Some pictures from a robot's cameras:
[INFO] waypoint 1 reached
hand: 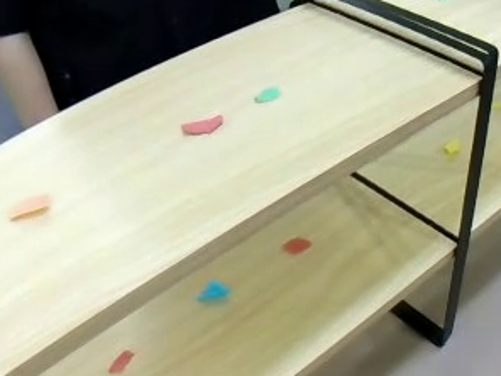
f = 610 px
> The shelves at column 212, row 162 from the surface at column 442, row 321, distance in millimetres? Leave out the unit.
411
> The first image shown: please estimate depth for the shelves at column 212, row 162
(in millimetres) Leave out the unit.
383
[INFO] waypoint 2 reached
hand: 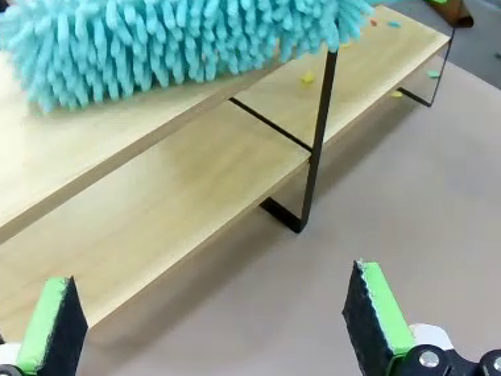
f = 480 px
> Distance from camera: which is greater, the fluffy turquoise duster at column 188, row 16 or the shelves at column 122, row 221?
shelves
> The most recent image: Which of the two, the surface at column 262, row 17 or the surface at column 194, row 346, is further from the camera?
surface at column 194, row 346
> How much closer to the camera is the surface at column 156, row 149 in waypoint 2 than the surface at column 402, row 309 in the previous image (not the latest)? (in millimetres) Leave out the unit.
118
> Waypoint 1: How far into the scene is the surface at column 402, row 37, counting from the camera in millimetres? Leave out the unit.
481
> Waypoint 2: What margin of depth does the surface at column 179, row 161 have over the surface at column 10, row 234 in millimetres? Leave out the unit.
275
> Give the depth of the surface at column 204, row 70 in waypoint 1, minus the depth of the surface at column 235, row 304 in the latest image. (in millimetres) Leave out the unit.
-142
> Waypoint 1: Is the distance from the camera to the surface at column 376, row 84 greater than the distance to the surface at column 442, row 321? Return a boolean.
false
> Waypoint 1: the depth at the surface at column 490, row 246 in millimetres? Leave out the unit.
748
